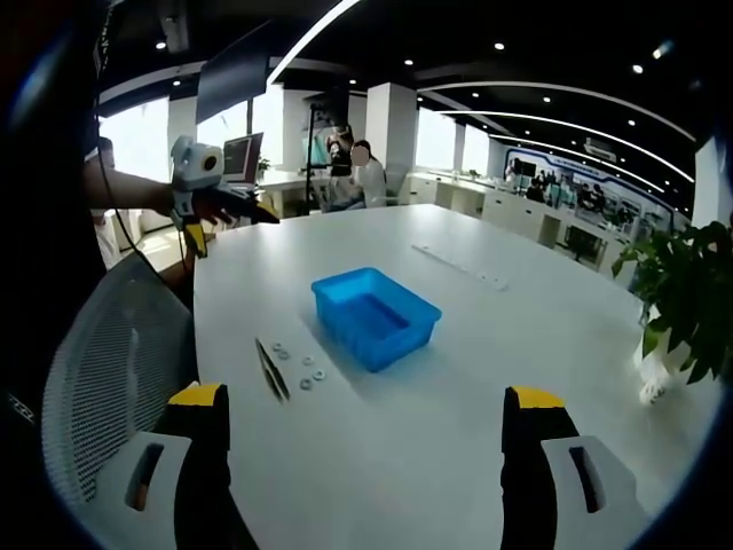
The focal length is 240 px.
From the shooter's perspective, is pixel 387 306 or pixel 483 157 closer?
pixel 387 306

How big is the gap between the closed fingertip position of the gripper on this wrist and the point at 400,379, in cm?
16.7

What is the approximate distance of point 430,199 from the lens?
3210 millimetres

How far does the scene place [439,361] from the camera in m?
0.306

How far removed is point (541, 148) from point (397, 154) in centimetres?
397.3

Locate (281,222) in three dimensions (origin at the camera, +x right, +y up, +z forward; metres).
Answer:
(-0.328, 0.211, 0.839)

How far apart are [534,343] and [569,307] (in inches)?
8.78

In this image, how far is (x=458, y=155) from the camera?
4.938m

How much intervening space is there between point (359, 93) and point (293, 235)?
4.436m

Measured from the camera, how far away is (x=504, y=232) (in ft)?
3.109

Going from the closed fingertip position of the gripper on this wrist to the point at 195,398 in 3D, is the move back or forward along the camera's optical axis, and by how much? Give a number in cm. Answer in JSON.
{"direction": "back", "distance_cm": 4.9}

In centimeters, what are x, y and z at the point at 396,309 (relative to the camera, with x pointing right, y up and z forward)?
(4.3, -4.8, 38.7)

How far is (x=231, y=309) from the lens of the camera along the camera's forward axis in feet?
1.220

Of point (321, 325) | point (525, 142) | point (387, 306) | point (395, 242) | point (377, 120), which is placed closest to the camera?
point (321, 325)

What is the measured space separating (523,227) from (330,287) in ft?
8.177

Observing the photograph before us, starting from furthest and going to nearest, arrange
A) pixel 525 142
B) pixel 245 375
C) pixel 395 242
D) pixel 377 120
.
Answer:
pixel 525 142, pixel 377 120, pixel 395 242, pixel 245 375

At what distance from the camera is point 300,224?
2.701 ft

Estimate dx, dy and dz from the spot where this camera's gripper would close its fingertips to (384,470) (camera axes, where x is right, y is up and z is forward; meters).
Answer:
(0.009, -0.115, 0.048)

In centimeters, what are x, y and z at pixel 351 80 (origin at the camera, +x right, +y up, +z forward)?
(-33.6, 355.8, 323.9)

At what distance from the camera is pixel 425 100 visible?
13.040 feet

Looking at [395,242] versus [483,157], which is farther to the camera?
[483,157]

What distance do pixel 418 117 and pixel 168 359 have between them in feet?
17.328

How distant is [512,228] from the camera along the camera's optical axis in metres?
2.253

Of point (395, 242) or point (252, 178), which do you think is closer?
point (395, 242)

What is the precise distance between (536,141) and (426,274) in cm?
650.4

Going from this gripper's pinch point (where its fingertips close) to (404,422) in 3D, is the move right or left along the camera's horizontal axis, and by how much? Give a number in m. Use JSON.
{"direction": "right", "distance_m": 0.033}

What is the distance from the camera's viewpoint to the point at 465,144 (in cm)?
486.5
